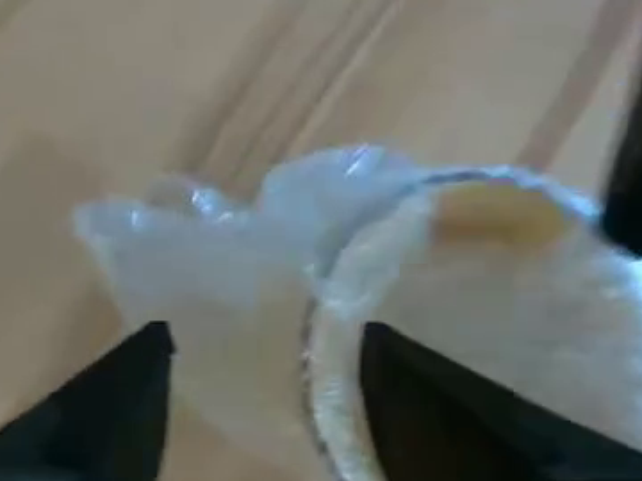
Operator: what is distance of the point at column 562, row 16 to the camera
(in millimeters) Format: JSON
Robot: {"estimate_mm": 227}
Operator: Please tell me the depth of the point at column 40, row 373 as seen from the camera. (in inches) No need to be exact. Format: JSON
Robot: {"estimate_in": 7}
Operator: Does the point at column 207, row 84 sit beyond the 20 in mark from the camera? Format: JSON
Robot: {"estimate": false}
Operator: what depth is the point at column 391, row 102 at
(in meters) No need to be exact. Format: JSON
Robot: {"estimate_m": 0.21}
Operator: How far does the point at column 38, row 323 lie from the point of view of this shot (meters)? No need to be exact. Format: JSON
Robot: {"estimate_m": 0.18}
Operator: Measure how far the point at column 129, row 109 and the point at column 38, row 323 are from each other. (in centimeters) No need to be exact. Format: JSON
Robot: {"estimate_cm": 8}
